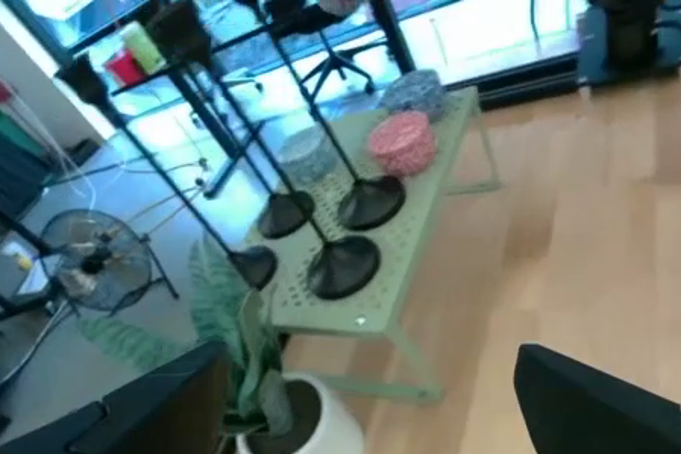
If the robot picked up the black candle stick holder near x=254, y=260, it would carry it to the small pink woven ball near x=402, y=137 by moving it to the right in the frame.
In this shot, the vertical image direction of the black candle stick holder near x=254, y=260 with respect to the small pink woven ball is down.
